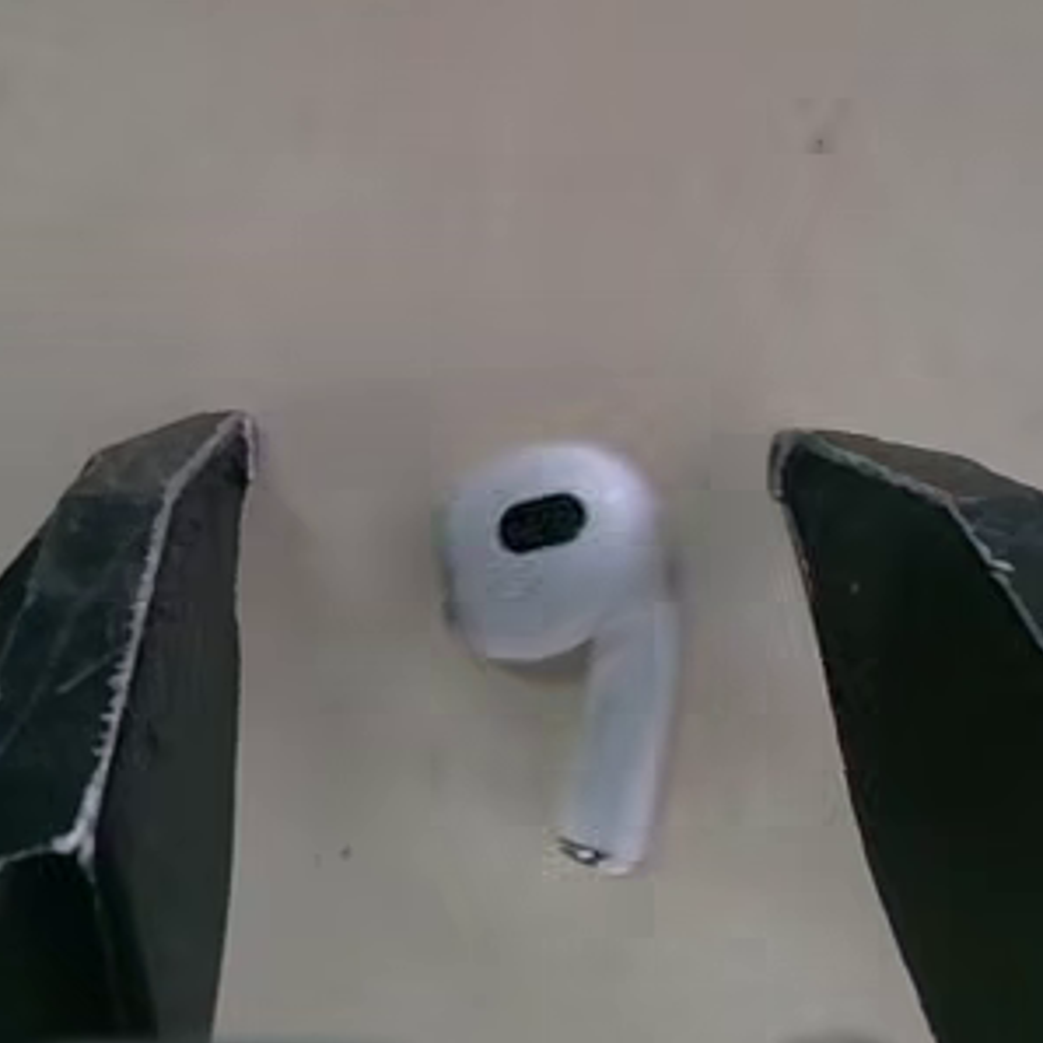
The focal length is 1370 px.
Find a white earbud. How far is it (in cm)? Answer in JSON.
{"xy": [558, 568], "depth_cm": 10.1}
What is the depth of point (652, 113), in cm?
10.6
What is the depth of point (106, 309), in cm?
10.5
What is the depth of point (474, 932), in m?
0.10
